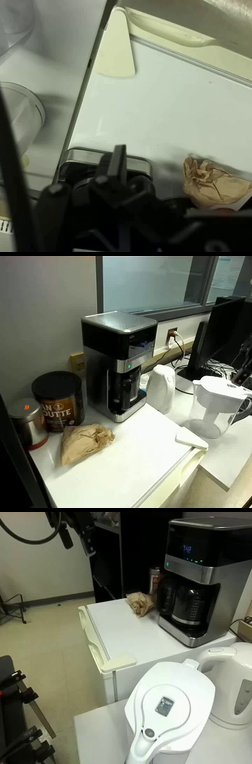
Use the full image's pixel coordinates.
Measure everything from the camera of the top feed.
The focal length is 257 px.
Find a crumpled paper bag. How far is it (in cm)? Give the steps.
Pixel: (218, 185)
Edges: (183, 171), (238, 201)
Size in pixels = √((238 - 183)² + (201 - 171)²) = 63 px
Physical size ≈ 13.6 cm
Depth = focal length · physical size / size in pixels = 257 · 13.6 / 63 = 55.5 cm
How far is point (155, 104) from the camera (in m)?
0.52
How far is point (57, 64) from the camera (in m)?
0.63
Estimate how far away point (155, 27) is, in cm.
42.6
